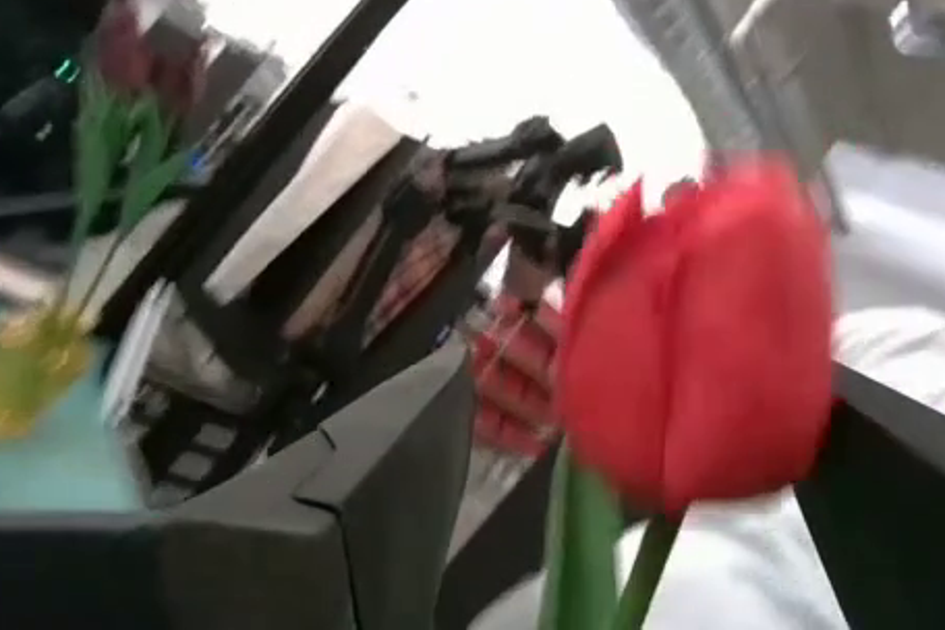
From the end effector fingertips to the red tulip near (670,398) it is 2.4 cm.
